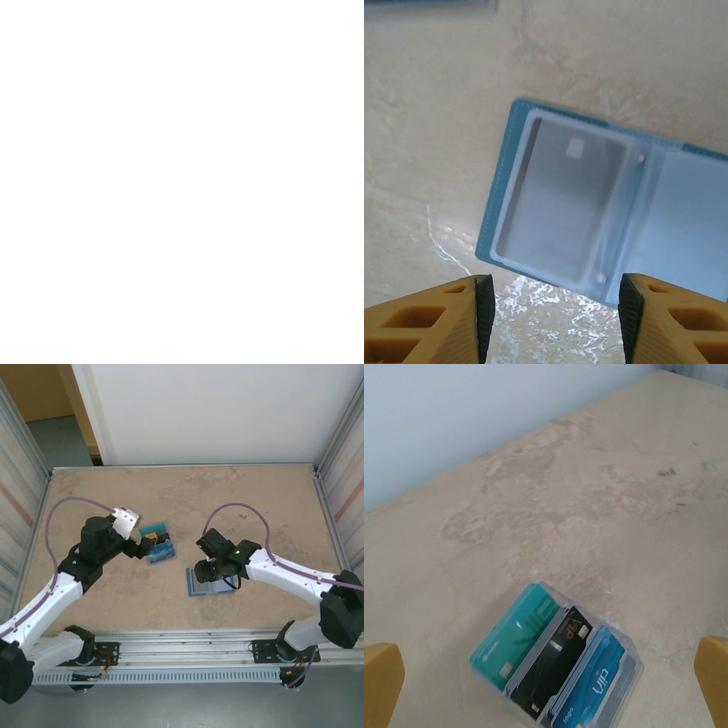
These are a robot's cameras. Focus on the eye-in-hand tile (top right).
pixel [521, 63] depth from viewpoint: 7 inches.
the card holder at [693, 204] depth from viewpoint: 6 inches.
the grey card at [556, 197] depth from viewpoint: 7 inches.
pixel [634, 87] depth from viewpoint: 7 inches.
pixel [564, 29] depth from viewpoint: 7 inches.
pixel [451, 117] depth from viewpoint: 8 inches.
